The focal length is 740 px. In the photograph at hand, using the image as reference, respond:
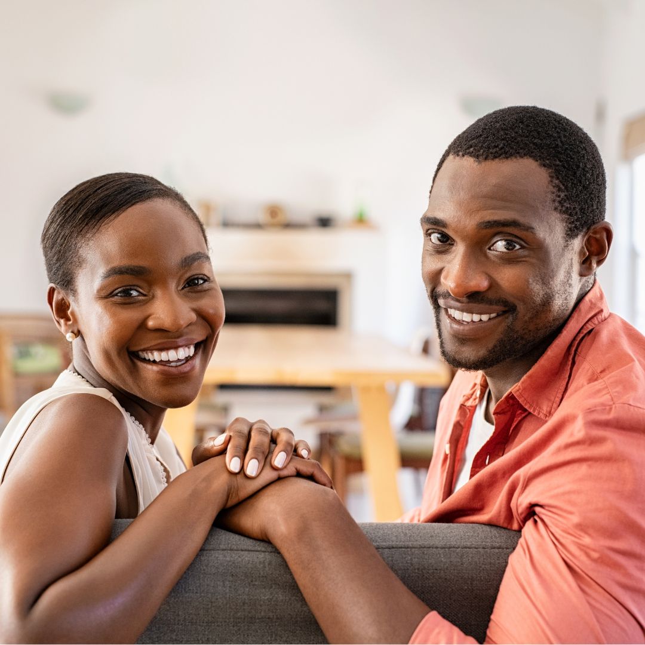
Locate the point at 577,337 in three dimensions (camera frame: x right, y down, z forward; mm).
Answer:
(364, 22, 1054)

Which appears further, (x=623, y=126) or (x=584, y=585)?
(x=623, y=126)

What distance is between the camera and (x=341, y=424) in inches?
133

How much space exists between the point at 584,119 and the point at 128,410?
5843 mm

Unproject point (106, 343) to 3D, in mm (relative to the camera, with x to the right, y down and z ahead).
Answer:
(-318, 30, 1090)

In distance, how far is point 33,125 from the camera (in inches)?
253

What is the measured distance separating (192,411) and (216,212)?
3.87 m

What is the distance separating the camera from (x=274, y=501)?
0.92m

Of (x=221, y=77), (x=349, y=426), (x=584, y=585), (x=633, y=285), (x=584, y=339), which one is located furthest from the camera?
(x=221, y=77)

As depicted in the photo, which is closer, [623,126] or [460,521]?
[460,521]

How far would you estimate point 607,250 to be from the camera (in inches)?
44.3

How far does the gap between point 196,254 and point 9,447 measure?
1.26ft

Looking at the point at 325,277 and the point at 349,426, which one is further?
the point at 325,277

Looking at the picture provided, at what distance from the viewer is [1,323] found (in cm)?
382

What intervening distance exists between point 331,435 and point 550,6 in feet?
14.9

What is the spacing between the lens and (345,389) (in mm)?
6125

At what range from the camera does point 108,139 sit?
6.44 meters

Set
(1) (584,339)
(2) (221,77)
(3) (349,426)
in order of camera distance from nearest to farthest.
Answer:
(1) (584,339) → (3) (349,426) → (2) (221,77)

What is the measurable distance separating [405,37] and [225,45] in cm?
155

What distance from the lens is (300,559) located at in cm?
86

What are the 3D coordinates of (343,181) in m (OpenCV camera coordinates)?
(0.18, -1.26, 6.59)

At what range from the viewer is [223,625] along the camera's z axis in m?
0.89

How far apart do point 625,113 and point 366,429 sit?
391cm
